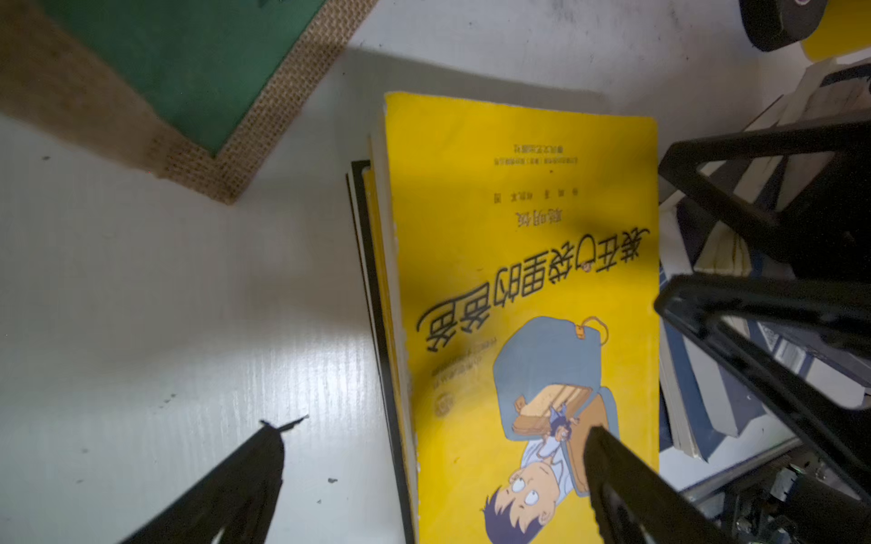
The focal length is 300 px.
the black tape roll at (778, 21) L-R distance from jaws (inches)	10.0 right
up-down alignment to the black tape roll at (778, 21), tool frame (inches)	5.5 up
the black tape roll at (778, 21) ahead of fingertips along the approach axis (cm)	21.4
